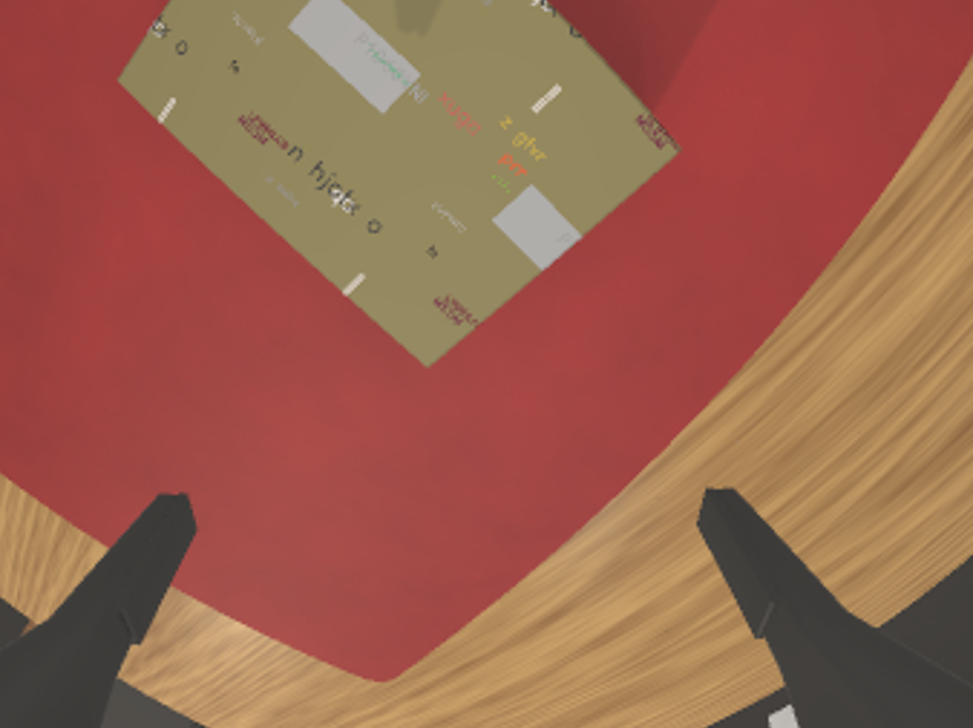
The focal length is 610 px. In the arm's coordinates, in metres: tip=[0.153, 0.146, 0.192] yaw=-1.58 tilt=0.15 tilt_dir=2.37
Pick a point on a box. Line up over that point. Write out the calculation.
Box: at (392, 93)
Where the gripper would land: (477, 296)
Error right in the picture ≈ -0.019 m
Error up in the picture ≈ 0.072 m
Picture right, in the arm's axes = (cos(yaw), sin(yaw)) = (cos(-1.58), sin(-1.58)) = (-0.009, -1.000)
Picture up, in the arm's axes = (-sin(yaw), cos(yaw)) = (1.000, -0.009)
Move = error right * picture right + error up * picture up = -0.019 * (-0.009, -1.000) + 0.072 * (1.000, -0.009) = (0.072, 0.018) m
Target = tip + move = (0.153, 0.146) + (0.072, 0.018) = (0.225, 0.164) m
Distance to move = sqrt(0.072^2 + 0.018^2) = 0.074 m
Lined up to begin with (within 0.02 m)? 0.074 >= 0.02, so no
